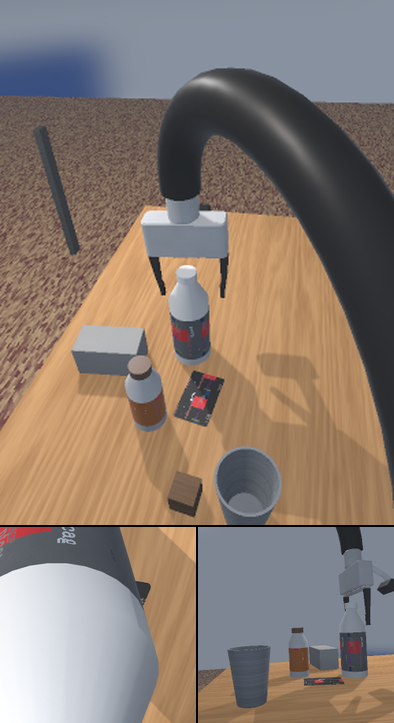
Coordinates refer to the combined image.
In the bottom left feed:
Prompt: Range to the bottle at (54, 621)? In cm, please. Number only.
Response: 9.9

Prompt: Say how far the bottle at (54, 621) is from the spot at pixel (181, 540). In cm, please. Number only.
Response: 15.6

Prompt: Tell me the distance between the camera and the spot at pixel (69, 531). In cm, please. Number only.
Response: 12.9

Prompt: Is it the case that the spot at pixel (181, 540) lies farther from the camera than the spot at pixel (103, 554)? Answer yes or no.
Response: Yes

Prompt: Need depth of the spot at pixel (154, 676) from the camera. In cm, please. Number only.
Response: 11.8

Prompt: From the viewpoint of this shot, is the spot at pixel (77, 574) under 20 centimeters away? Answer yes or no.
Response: Yes

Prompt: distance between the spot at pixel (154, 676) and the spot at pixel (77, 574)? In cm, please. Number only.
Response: 3.7

